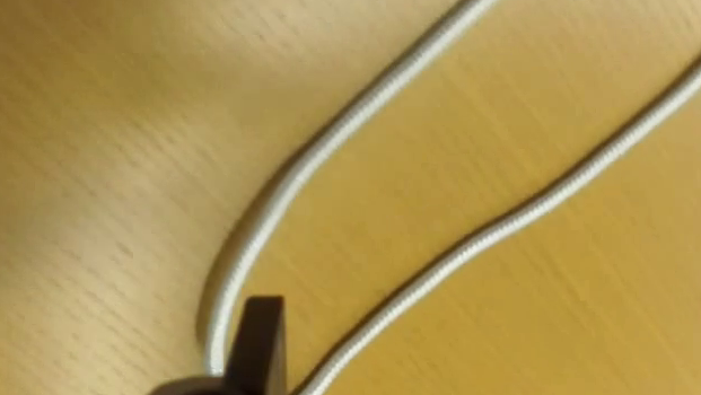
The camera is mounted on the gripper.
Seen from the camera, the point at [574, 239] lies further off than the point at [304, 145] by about 0.049 m.
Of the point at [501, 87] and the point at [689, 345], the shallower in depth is the point at [501, 87].
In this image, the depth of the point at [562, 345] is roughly 0.353 m.
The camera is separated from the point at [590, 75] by 0.318 m.
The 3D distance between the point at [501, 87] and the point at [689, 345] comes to 0.162 m.
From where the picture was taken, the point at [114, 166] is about 0.272 m away.
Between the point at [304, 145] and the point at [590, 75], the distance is 0.116 m.
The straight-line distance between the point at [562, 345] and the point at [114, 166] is 0.201 m.
